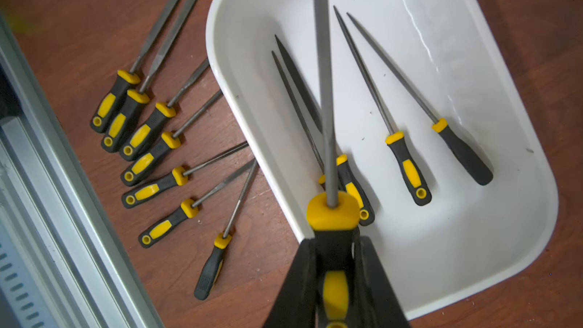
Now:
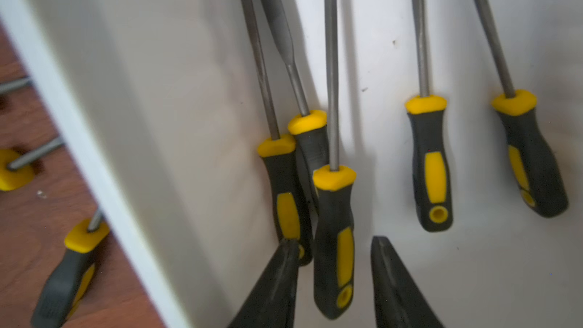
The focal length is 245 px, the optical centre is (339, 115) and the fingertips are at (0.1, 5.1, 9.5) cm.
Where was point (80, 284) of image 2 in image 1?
[218, 269]
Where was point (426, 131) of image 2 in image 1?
[399, 151]
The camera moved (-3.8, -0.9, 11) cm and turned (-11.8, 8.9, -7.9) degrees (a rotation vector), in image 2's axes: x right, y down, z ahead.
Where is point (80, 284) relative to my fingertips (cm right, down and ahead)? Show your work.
Same point in image 1: (218, 269)
Lens distortion: small, but non-square pixels can throw off triangulation
Estimated depth ≈ 11.9 cm
Right of the camera ≈ -12.6 cm
Down from the camera ≈ 7.7 cm
Offset = (right, down, depth) − fingertips = (-12.6, 7.7, 11.9) − (0.1, 5.1, 9.5) = (-12.7, 2.6, 2.4) cm
Would the fingertips close on that exact spot? no
